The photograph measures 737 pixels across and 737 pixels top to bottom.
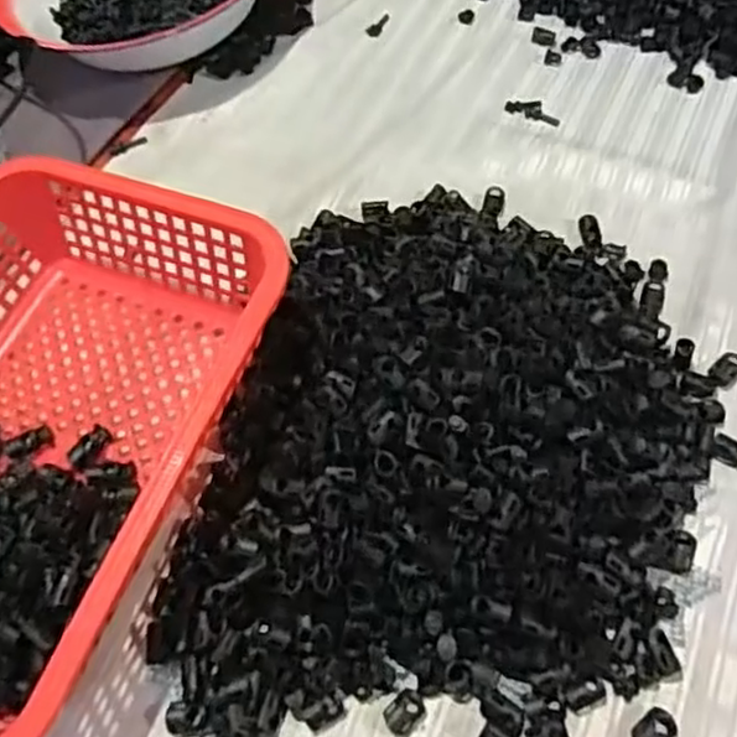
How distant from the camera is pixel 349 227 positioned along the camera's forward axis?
0.547 meters

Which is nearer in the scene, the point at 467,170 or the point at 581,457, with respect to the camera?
the point at 581,457

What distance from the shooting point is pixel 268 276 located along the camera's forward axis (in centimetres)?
44.0

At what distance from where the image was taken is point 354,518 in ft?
1.433

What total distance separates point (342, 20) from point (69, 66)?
0.234 meters

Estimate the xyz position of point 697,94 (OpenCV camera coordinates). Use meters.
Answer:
(0.254, -0.213, 0.611)

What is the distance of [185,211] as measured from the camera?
0.475m

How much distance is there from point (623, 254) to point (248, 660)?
33.9 centimetres

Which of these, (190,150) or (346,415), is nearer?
(346,415)

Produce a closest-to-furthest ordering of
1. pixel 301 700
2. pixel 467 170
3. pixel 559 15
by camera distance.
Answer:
pixel 301 700, pixel 467 170, pixel 559 15

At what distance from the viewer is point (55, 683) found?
0.357 meters

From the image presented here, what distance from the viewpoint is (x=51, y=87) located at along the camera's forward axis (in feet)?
2.097

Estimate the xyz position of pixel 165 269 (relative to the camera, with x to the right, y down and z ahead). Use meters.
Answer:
(-0.131, -0.065, 0.516)

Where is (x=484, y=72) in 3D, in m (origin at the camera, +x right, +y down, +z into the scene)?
(0.094, -0.242, 0.638)

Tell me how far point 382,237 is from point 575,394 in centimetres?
17.3

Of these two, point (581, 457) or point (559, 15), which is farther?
point (559, 15)

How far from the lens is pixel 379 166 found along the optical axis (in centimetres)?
59.3

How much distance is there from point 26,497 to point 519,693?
28.0 cm

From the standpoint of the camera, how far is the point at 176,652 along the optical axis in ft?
1.411

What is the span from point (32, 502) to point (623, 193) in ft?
1.405

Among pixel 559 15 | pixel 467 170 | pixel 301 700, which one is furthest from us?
pixel 559 15

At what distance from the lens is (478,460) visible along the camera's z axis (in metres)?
0.435

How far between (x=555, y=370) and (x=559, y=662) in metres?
0.145
